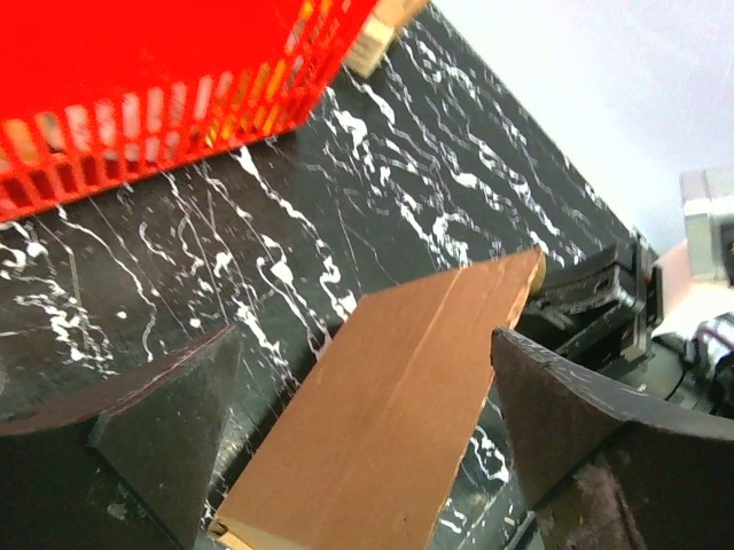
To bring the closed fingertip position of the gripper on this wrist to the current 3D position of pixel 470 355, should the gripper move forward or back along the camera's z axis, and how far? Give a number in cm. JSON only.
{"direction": "forward", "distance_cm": 5.5}

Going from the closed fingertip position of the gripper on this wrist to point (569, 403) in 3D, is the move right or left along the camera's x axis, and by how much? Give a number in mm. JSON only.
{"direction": "right", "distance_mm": 43}

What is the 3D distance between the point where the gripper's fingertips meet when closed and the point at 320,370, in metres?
0.152

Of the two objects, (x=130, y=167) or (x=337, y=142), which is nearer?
(x=130, y=167)

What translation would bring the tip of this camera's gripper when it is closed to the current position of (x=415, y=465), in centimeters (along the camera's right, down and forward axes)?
(2.0, 5.3, 2.3)

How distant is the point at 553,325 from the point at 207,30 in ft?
0.817

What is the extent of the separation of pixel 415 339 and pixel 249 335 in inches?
5.98

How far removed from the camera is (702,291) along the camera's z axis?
19.7 cm

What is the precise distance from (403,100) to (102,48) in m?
0.353

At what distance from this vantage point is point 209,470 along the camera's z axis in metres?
0.122

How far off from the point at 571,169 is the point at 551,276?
1.254 ft

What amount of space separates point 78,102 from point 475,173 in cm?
38.9

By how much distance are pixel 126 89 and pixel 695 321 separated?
319mm

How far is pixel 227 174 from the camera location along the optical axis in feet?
1.265

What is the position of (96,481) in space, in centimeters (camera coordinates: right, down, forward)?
(-4.4, 3.3, 7.2)

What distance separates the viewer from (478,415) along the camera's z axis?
17.4cm

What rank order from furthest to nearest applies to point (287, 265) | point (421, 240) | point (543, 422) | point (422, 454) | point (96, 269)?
point (421, 240) → point (287, 265) → point (96, 269) → point (422, 454) → point (543, 422)

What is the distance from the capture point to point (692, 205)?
0.194 metres

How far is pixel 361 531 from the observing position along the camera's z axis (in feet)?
0.536

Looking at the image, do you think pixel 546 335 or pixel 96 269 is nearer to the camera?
pixel 546 335

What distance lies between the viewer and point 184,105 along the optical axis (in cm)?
29.1

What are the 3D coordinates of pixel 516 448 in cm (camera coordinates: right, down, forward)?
(4.1, 4.7, 12.2)

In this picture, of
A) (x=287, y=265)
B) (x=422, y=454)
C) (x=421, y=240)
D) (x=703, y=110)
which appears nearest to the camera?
(x=422, y=454)

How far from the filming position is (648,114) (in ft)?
1.793

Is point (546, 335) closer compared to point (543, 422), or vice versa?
point (543, 422)

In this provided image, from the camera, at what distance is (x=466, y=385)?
7.50 inches

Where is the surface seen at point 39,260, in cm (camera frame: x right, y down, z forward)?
(-22.7, -1.3, 30.4)
